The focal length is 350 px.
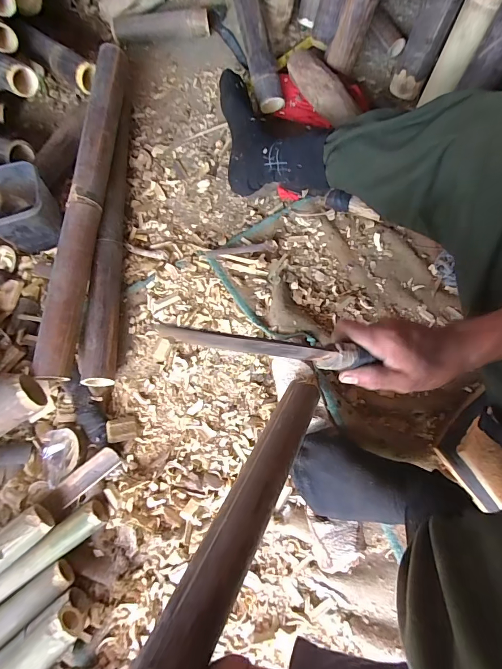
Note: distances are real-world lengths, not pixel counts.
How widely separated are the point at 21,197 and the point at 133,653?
78.7 centimetres

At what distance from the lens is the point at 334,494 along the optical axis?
0.470 meters

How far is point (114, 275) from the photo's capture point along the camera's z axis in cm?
63.7

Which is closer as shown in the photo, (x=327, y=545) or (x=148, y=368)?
(x=327, y=545)

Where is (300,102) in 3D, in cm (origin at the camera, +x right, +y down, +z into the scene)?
(10.7, -48.8, 72.5)

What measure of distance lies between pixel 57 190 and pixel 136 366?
42.3 centimetres

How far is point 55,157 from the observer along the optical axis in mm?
721

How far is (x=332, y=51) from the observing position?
2.255 feet

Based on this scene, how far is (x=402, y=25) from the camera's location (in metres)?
0.788

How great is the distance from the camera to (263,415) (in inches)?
22.90

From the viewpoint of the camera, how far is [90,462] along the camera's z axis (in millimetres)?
562

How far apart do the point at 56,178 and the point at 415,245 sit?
0.733m

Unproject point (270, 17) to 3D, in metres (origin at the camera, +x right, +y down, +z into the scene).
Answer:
(0.046, -0.700, 0.759)

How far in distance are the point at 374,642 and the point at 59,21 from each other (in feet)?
4.536

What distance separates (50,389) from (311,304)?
1.567ft

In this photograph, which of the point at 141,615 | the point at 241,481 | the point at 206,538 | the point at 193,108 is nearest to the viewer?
the point at 206,538

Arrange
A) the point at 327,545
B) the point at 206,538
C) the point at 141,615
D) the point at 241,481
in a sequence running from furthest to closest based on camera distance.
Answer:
the point at 141,615 > the point at 327,545 > the point at 241,481 > the point at 206,538

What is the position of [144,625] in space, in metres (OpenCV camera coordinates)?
(-0.152, 0.421, 0.524)

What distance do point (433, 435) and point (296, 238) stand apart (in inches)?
16.50

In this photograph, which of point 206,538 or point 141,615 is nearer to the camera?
point 206,538

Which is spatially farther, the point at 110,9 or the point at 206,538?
the point at 110,9

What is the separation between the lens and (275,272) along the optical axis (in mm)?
645

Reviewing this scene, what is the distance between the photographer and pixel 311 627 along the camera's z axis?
1.632ft
